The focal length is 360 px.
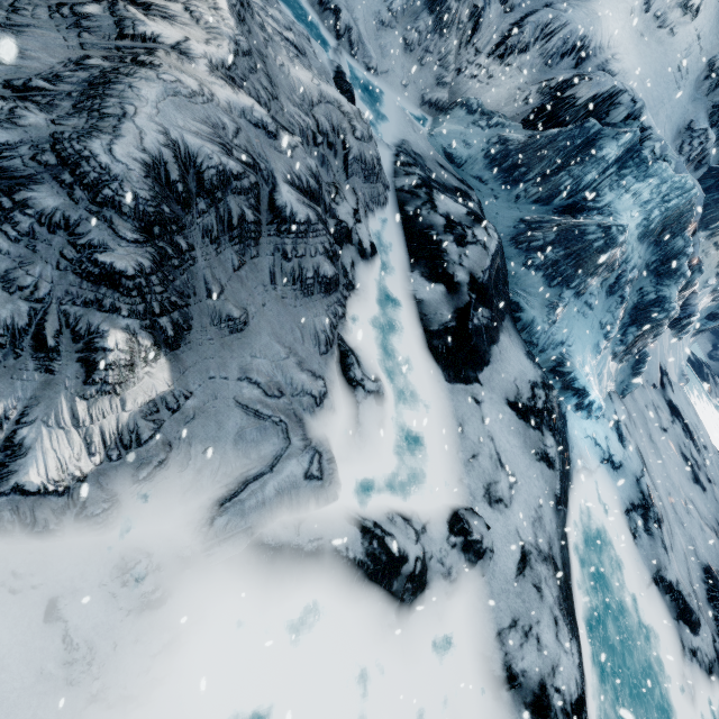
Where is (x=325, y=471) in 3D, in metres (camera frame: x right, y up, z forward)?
(-0.49, -1.61, 5.19)

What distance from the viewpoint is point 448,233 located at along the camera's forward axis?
30.4 feet

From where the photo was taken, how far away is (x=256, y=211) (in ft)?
16.4

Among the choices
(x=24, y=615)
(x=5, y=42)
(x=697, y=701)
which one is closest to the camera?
(x=24, y=615)

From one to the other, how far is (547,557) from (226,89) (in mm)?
9942

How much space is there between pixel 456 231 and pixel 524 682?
367 inches

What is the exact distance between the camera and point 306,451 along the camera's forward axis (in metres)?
5.10

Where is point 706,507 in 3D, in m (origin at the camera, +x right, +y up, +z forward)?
(16.87, -7.19, 17.50)

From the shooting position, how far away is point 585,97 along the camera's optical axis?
12414 millimetres

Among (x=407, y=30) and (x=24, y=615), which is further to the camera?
(x=407, y=30)

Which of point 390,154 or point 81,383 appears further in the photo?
point 390,154

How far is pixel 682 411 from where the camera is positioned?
20.5 meters

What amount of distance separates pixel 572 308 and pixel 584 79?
841cm

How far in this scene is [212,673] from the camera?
3838mm

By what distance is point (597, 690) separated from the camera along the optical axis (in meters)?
7.74

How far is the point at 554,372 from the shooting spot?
37.1 feet

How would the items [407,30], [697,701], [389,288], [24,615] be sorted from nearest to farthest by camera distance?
[24,615]
[389,288]
[697,701]
[407,30]

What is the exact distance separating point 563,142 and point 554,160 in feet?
1.97

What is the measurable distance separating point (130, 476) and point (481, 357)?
23.6 ft

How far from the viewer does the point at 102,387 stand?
357 centimetres

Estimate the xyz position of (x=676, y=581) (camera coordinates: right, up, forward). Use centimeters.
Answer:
(1014, -709, 1148)

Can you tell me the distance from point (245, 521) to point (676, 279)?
1704cm

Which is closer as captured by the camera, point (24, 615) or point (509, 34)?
point (24, 615)
